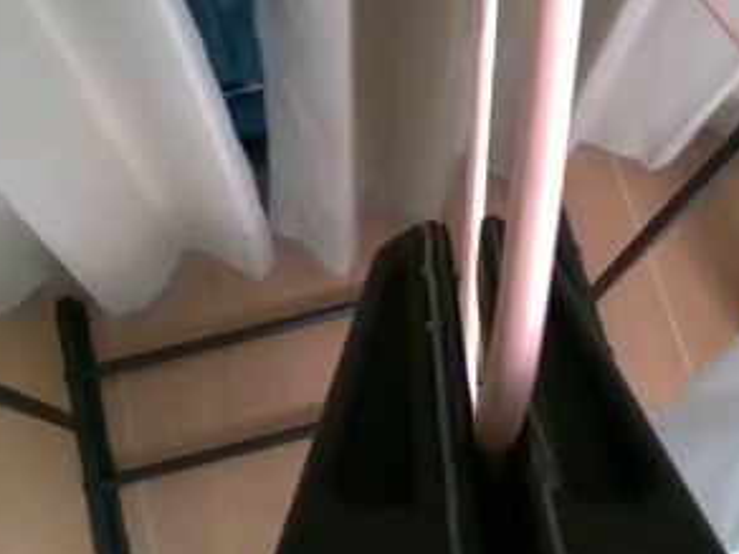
Q: camera to the point at (170,474) distance pls
A: 118.9 cm
Q: The point at (297,183) from the point at (165,550), distance?
A: 55.4 cm
Q: Which is at a greater distance from the camera, the point at (110,251) or the point at (13,77)?
A: the point at (110,251)
Q: What's the as-the-crow-flies distance from the point at (170,474) to the point at (241,416)?
A: 12.9 cm
Q: Camera-to-point at (165,550) range?
A: 116.2 cm
Q: Is the point at (388,36) less than 200 cm from the camera?
A: yes
